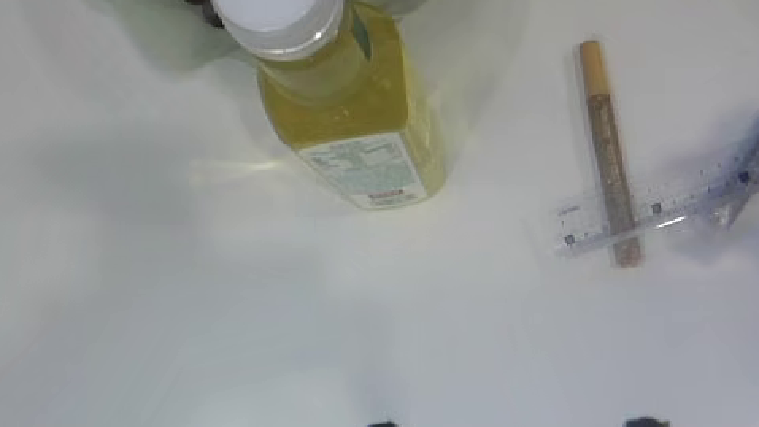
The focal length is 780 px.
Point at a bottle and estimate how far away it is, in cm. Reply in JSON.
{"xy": [340, 89], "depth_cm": 29.3}
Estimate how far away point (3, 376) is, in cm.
44.4
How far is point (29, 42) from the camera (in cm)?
47.2
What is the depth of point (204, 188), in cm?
45.2
